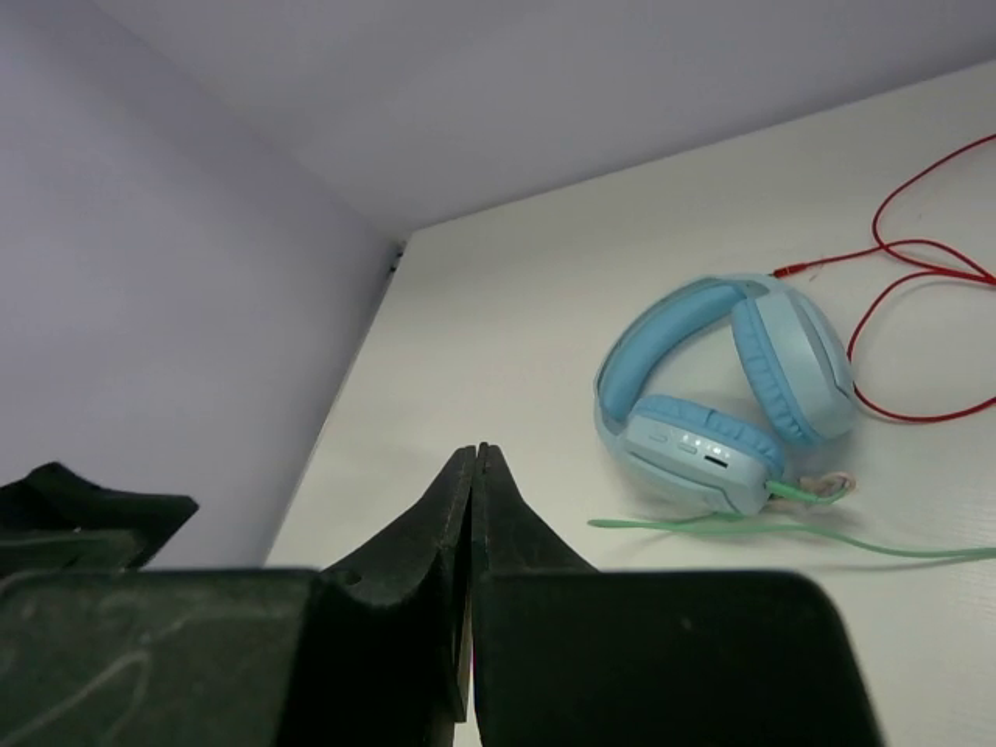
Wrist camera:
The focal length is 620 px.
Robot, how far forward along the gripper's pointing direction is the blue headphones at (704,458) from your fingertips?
It's 12.6 centimetres.
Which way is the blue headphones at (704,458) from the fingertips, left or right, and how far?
13.2 centimetres to the right.
